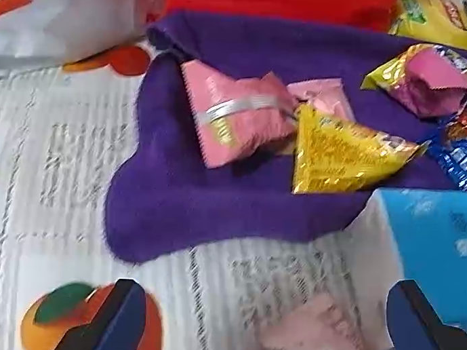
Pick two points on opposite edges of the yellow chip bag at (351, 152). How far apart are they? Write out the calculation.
True size ≈ 7.7 cm
Endpoints: (296, 148), (412, 158)
Apparent size = √((412 - 296)² + (158 - 148)²) = 116 px
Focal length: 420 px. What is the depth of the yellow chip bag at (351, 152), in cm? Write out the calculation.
Depth = focal length · true size / apparent size = 420 · 7.7 / 116 = 27.9 cm
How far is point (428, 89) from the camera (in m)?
0.33
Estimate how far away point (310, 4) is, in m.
0.37
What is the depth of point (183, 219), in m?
0.23
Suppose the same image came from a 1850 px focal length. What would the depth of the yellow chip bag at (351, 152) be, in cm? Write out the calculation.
Depth = focal length · true size / apparent size = 1850 · 7.7 / 116 = 122.8 cm
